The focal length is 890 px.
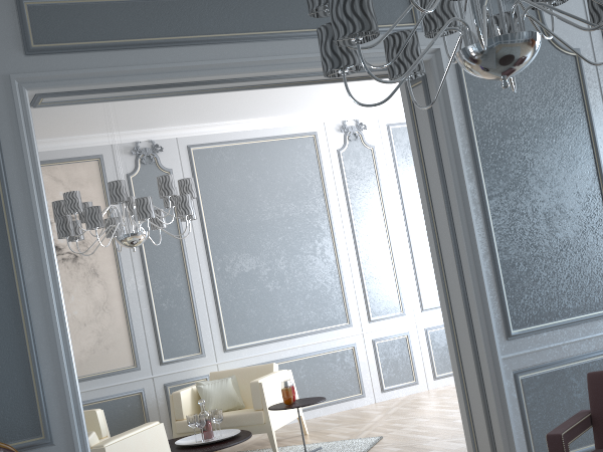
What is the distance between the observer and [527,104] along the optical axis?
476 centimetres

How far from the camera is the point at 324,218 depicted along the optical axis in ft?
27.2

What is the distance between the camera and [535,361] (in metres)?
4.56

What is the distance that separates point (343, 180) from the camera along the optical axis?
8433 millimetres

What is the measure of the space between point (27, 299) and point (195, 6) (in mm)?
1513

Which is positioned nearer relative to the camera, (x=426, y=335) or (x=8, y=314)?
(x=8, y=314)

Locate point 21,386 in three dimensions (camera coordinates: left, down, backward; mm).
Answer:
(1115, 638, -3460)

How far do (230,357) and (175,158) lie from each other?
180cm

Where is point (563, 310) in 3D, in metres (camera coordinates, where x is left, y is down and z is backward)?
(-1.35, 0.44, -4.69)

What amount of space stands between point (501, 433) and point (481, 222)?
1.05m

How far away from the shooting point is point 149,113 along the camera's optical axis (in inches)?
276

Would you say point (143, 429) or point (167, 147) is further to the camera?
point (167, 147)

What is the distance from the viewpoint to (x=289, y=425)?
779cm

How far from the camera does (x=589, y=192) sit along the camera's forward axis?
4866mm

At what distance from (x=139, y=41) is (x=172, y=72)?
196mm

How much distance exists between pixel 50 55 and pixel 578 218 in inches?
111

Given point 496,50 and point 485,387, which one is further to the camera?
point 485,387

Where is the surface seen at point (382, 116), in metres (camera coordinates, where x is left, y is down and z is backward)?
(-0.77, -1.05, -8.72)

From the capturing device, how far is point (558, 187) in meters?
4.78

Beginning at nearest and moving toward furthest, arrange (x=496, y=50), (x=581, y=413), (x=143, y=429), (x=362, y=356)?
(x=496, y=50) < (x=581, y=413) < (x=143, y=429) < (x=362, y=356)

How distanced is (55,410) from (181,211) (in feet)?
8.33

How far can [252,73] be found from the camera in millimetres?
4130

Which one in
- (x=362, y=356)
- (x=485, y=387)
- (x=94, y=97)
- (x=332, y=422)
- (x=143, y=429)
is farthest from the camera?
(x=362, y=356)
